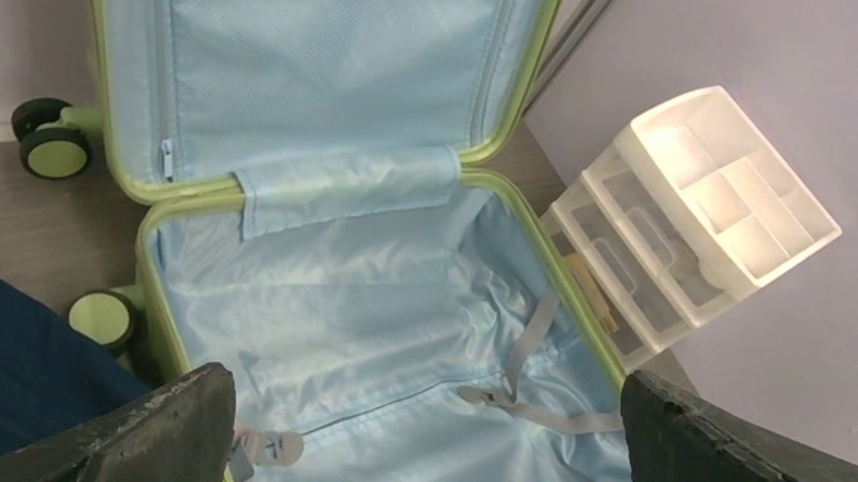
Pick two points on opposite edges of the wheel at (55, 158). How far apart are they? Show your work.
Actual size ≈ 4.8 cm
Edges: (55, 126), (55, 179)
Size in pixels = 179 - 126 = 53 px
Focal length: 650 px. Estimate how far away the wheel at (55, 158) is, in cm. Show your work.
Depth = focal length * actual size / size in pixels = 650 * 4.8 / 53 = 58.9 cm
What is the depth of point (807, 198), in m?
0.755
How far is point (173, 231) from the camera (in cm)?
56.6
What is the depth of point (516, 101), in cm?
72.7
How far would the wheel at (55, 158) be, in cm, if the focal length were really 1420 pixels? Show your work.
Depth = focal length * actual size / size in pixels = 1420 * 4.8 / 53 = 128.6 cm
